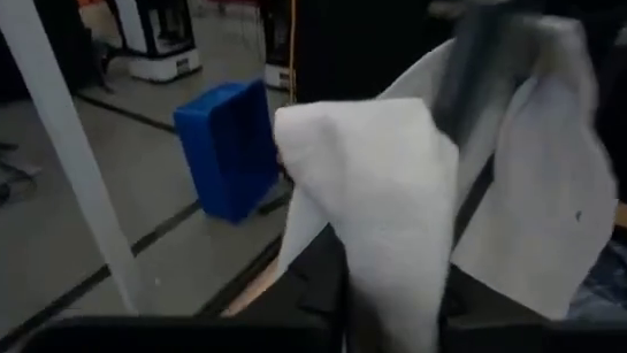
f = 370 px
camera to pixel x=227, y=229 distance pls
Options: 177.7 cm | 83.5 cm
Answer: 177.7 cm
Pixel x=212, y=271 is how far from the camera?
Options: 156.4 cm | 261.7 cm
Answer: 156.4 cm
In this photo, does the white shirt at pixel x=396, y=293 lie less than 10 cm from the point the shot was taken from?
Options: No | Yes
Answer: Yes
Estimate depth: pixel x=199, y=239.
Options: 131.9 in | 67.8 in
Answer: 67.8 in
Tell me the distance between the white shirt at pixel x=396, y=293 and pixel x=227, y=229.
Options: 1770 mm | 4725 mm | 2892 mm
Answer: 1770 mm
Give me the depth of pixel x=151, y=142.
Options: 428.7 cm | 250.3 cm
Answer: 250.3 cm
